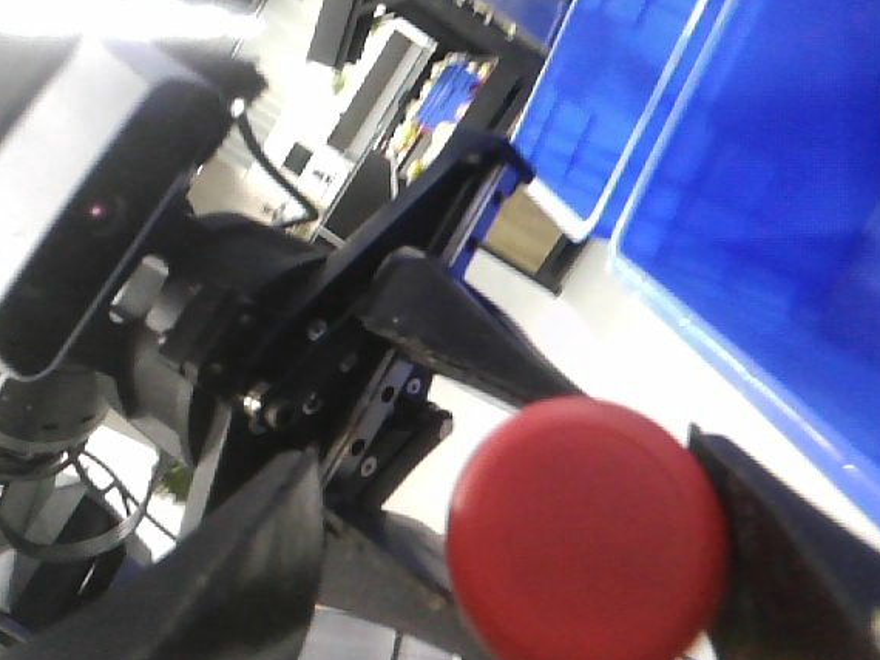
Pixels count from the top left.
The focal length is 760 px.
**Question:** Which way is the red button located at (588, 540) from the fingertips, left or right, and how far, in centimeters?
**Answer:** right: 1.1 centimeters

